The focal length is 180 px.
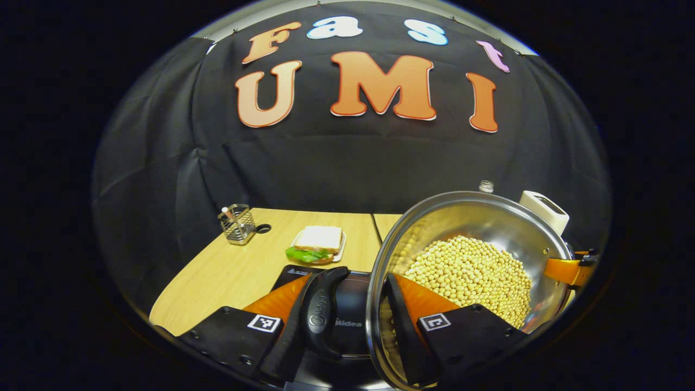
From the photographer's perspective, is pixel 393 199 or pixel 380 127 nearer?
pixel 380 127

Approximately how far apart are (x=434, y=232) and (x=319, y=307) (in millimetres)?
166

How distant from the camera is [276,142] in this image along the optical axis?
54.0cm

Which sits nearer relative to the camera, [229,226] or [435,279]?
[435,279]

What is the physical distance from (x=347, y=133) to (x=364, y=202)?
0.912 feet

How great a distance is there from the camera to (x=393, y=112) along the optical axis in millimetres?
453

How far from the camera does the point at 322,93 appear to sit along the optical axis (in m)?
0.449

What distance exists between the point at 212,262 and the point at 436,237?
501 mm

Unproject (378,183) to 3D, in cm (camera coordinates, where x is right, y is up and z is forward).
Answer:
(10.4, 5.2, 57.3)

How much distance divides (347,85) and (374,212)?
50.9cm

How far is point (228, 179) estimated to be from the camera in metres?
0.636

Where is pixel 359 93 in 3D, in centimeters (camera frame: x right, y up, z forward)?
(3.5, 35.9, 43.5)

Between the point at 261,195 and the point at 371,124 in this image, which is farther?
the point at 261,195

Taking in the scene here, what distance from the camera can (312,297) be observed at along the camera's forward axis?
0.096m

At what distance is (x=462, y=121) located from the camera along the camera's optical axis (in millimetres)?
427

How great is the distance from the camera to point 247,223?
1.431 feet

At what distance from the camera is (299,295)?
0.096 meters

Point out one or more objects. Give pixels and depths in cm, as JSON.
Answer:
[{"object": "pot", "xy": [488, 216], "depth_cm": 18.2}]
